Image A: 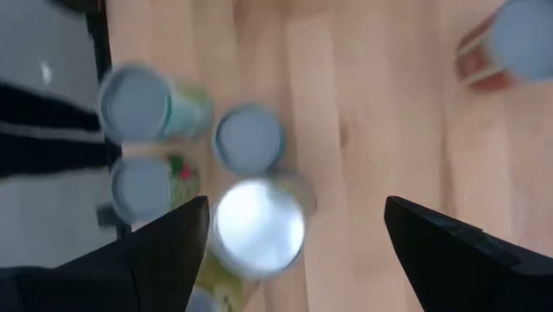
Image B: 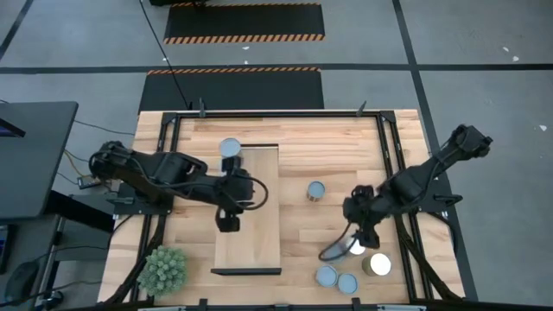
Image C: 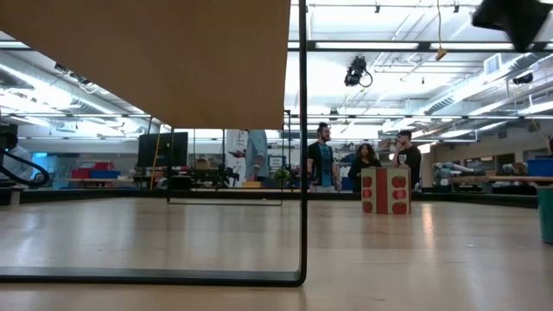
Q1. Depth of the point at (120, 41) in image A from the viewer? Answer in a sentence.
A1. It's roughly 0.315 m from the lens.

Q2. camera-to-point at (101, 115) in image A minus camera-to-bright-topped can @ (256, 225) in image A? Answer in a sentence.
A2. Depth difference is 0.035 m.

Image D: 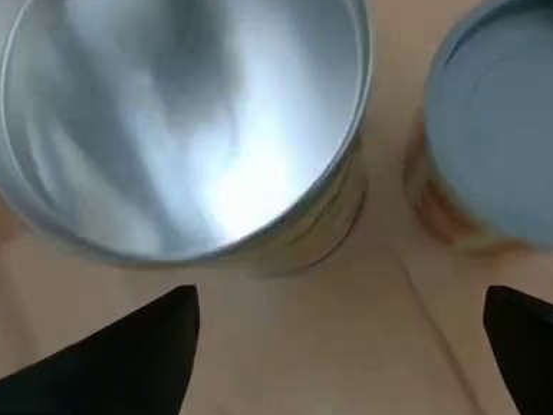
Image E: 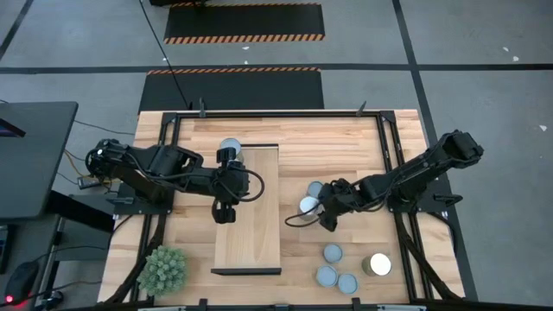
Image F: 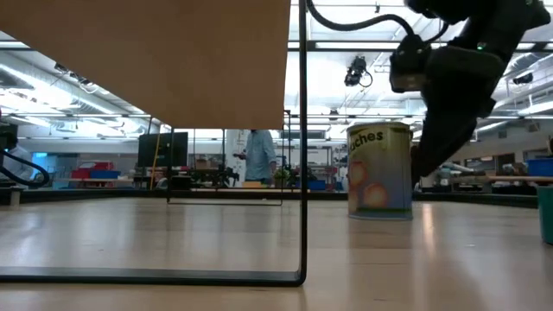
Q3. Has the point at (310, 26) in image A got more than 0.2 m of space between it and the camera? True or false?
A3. True.

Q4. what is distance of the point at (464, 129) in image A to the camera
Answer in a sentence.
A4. The depth is 0.251 m.

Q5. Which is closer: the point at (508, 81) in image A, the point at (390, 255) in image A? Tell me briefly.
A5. The point at (508, 81) in image A.

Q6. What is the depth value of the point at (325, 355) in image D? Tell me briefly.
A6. About 0.157 m from the camera.

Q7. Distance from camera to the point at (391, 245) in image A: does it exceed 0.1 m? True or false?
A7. True.

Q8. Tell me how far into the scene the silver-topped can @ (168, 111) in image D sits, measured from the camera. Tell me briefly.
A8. 0.077 m.

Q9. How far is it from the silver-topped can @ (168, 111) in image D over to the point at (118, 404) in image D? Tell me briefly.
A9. Roughly 0.046 m.

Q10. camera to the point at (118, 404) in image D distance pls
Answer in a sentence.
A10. It's roughly 0.070 m from the lens.

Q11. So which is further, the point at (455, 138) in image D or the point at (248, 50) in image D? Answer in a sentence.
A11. That's the point at (455, 138) in image D.

